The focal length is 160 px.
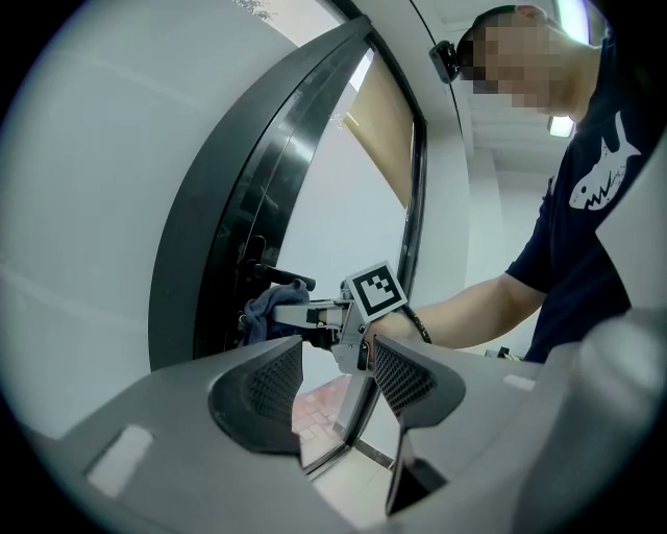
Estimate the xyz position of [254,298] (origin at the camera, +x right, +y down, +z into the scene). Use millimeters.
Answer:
(-144, 62, 260)

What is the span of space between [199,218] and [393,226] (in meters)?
0.690

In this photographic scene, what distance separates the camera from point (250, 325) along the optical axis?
20.4cm

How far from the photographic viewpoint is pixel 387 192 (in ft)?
1.974

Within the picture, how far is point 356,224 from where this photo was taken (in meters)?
0.484

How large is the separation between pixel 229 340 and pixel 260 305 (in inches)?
3.48

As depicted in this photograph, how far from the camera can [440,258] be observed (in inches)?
31.10

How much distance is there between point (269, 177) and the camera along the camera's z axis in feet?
0.736

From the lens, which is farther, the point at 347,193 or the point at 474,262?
the point at 474,262

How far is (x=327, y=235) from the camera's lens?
1.315 ft

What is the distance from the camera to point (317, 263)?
38.6 cm

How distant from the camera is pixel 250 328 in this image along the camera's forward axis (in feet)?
0.671

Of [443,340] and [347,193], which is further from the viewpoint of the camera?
[347,193]

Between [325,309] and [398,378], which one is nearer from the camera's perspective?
[398,378]

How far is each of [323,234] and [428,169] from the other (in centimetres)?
103.3

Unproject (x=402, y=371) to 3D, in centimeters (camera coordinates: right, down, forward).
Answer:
(3.2, 5.1, 6.3)

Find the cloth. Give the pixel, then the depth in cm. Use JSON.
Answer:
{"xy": [267, 307], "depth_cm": 21.2}

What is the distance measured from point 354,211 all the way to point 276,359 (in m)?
0.463
